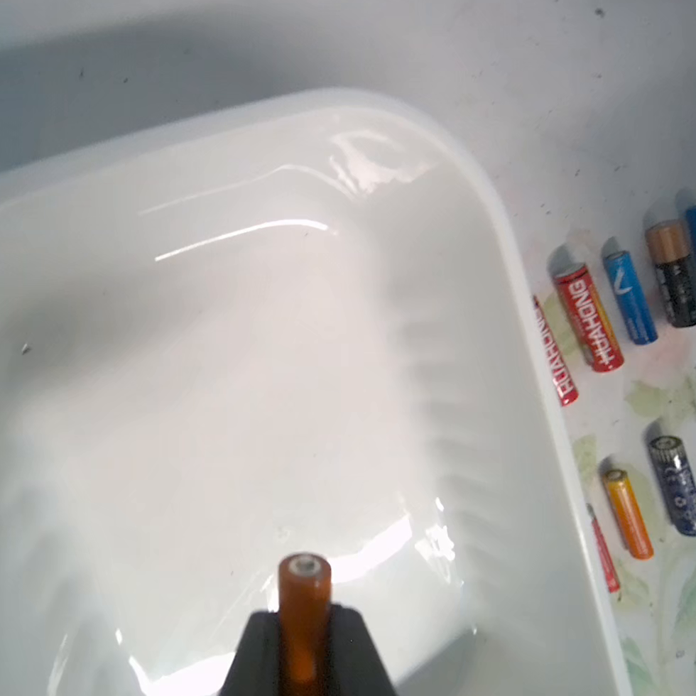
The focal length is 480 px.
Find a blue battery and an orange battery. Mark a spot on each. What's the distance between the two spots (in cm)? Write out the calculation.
Blue battery: pixel (618, 263), depth ≈ 21.2 cm
Orange battery: pixel (618, 485), depth ≈ 22.3 cm
Gap in the image plane ≈ 9.6 cm
Depth gap = 22.3 - 21.2 = 1.1 cm
Straight-line distance = sqrt(gap in the image plane^2 + depth gap^2) = sqrt(9.6^2 + 1.1^2) = 9.7 cm
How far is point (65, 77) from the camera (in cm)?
15.2
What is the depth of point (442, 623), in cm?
20.1
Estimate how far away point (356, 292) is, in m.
0.182
